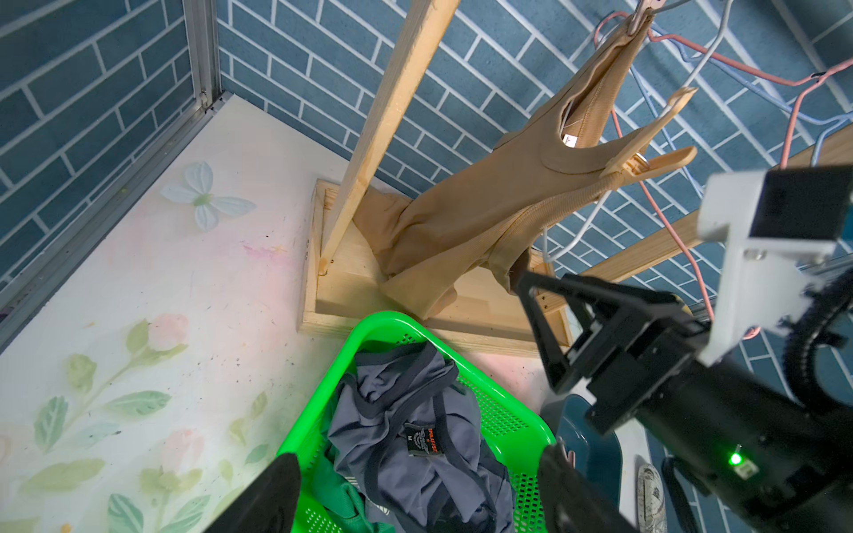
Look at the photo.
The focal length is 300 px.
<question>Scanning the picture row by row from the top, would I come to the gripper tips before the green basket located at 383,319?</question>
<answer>no</answer>
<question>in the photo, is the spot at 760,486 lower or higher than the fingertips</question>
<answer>lower</answer>
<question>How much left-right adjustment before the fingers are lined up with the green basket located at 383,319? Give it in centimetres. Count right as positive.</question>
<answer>-4.5</answer>
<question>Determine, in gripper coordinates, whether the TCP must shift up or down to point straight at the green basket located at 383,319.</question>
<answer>down</answer>
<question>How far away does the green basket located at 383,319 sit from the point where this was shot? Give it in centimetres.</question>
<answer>40.2</answer>
